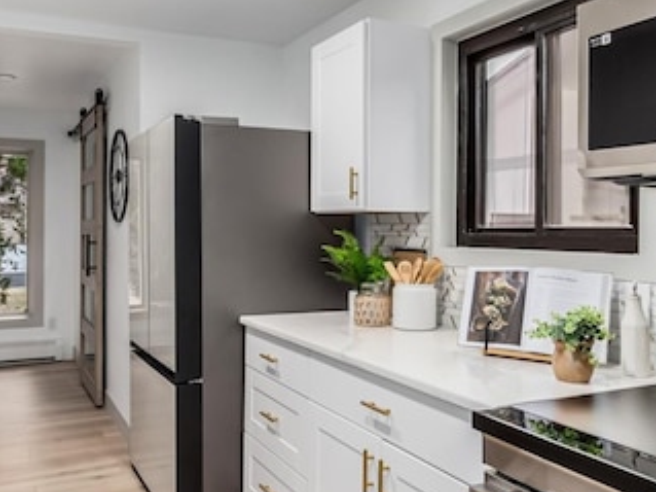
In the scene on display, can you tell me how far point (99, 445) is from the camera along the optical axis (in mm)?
4090

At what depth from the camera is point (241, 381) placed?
9.84ft

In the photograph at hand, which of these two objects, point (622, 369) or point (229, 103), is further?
point (229, 103)

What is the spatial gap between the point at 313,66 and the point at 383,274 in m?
0.99

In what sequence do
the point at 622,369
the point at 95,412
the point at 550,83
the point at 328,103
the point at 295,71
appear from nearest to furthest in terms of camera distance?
the point at 622,369, the point at 550,83, the point at 328,103, the point at 295,71, the point at 95,412

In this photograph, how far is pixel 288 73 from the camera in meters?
4.12

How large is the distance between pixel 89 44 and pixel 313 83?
1.61 metres

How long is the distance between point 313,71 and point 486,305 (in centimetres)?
135

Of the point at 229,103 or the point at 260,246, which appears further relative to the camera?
the point at 229,103

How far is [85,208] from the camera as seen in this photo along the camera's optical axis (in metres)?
5.61

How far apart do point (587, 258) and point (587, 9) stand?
0.85m

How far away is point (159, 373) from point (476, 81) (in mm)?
1868

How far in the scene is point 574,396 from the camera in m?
1.66

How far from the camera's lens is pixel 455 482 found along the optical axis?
5.48ft

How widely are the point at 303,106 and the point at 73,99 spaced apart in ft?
9.37

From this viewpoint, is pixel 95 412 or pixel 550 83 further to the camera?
pixel 95 412

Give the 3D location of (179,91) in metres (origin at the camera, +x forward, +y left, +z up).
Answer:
(3.91, 0.87, 0.91)

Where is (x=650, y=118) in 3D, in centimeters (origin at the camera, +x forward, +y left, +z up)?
(145, -67, 27)

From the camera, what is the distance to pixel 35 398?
5179 millimetres

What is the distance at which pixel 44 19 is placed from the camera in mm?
3508

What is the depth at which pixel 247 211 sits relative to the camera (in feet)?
9.69

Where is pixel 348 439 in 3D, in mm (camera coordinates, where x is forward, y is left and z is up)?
(2164, -59, -591)

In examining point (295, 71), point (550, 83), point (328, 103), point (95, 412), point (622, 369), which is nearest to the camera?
point (622, 369)
